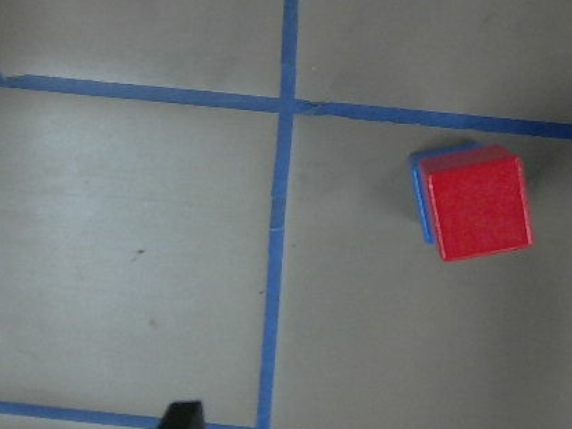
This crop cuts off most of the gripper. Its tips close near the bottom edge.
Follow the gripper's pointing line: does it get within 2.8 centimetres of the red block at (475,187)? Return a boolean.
false
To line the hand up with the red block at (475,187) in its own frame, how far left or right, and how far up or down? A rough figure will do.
right by 5 centimetres, up by 4 centimetres
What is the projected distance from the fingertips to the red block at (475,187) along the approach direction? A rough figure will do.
18 centimetres
